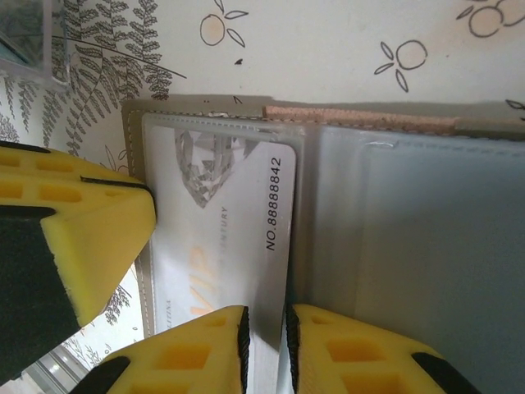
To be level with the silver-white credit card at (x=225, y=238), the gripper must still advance 0.5 inches.
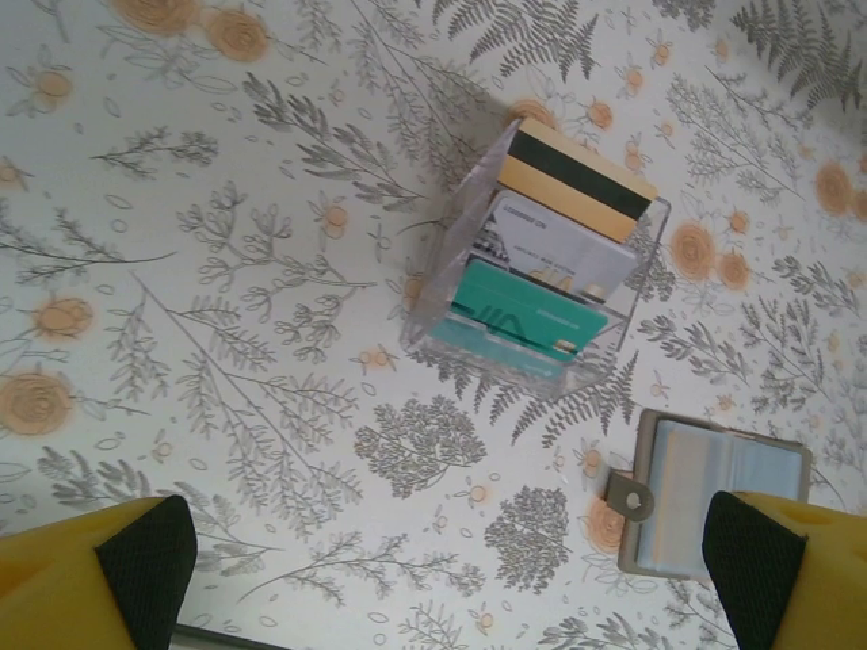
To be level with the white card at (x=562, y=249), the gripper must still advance 7.6 inches.
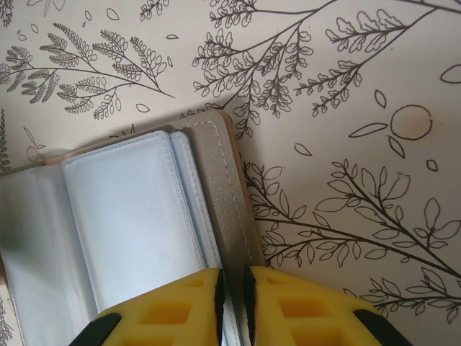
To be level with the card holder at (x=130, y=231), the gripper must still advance 0.7 inches.
